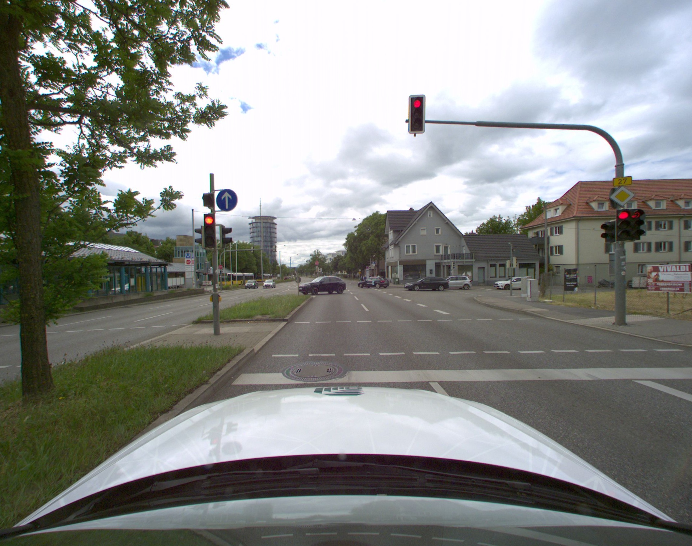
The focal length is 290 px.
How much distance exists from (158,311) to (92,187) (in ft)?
46.8

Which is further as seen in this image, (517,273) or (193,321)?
(517,273)

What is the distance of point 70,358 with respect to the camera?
5813 mm

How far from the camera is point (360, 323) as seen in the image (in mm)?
9589

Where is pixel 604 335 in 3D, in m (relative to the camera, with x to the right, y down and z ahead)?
(6.35, 1.53, 7.50)

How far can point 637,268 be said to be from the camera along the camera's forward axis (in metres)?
41.2

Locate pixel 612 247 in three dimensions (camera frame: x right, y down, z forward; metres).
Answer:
(35.65, -3.35, 41.03)

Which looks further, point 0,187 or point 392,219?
point 392,219

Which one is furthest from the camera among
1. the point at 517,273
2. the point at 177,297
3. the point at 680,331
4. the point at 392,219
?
the point at 392,219

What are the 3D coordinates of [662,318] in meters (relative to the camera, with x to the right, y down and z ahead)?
(9.24, 1.32, 8.97)

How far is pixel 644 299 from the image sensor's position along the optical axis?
12982mm

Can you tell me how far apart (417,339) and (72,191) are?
6.62 metres

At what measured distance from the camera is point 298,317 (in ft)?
36.0

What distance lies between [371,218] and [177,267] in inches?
1575

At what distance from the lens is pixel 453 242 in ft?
145

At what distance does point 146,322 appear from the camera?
11.0 metres

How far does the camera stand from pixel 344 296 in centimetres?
2162

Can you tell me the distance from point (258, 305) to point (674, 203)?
58.6 m

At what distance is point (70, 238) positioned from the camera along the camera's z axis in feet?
10.9

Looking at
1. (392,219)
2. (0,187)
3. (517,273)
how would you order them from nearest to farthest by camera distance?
1. (0,187)
2. (517,273)
3. (392,219)

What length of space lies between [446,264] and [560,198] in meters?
20.3

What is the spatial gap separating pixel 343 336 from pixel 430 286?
2466cm
